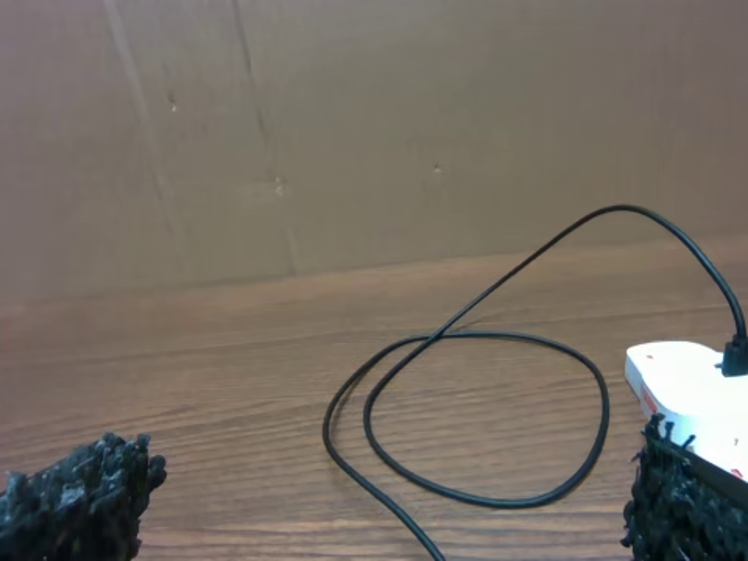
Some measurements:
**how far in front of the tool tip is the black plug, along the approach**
around 0.167 metres

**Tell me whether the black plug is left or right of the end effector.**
right

